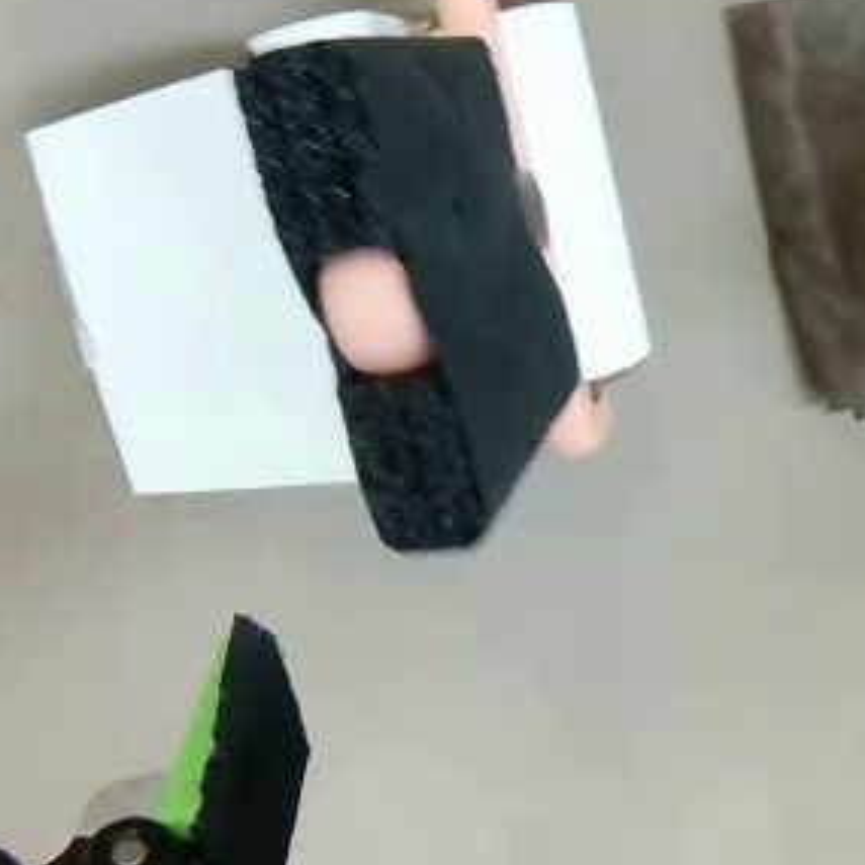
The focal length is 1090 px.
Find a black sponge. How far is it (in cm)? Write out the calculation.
Position in the image: (380, 144)
Edges: (353, 42), (492, 516)
Apparent span = √((492 − 353)² + (516 − 42)²) = 494 px
True span ≈ 7.5 cm
Depth = focal length × true span / apparent span = 1090 × 7.5 / 494 = 16.5 cm
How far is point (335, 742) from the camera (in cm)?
32.9
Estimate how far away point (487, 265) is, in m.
0.197
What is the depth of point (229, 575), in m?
0.305
